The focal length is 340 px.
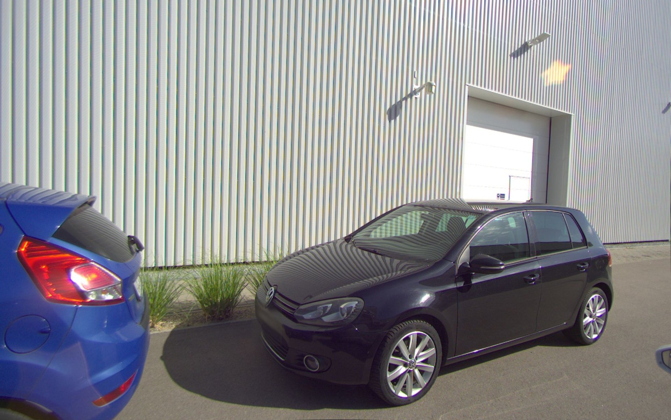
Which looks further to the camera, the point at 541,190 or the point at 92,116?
the point at 541,190

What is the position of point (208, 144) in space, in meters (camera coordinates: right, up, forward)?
(-2.29, 1.16, 6.10)

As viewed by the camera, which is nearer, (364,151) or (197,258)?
(197,258)

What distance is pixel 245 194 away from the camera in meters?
6.42

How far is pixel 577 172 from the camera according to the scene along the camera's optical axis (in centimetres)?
1206

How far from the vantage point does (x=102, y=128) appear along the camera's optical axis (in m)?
5.28

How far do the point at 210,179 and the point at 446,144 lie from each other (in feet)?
19.3

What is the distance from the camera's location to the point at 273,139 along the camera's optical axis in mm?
6664

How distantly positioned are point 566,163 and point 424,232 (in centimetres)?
1005

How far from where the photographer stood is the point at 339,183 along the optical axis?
7.42 metres

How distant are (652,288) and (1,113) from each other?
10.7 m

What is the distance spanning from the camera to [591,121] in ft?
40.6

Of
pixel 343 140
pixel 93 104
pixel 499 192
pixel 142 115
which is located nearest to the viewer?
pixel 93 104

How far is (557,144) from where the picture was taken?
11841 millimetres

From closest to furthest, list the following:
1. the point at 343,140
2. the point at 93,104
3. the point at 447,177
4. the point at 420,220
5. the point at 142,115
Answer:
the point at 420,220
the point at 93,104
the point at 142,115
the point at 343,140
the point at 447,177

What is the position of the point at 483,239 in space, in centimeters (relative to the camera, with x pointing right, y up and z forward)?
(197, -35, 466)

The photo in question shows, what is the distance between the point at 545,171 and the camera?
479 inches

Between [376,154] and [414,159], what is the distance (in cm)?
113

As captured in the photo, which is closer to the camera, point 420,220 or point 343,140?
point 420,220

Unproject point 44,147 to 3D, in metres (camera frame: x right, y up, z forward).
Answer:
(-4.25, 0.91, 4.99)

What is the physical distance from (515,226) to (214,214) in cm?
485

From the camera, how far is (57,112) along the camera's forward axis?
5038 mm

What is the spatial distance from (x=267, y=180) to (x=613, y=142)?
1379cm
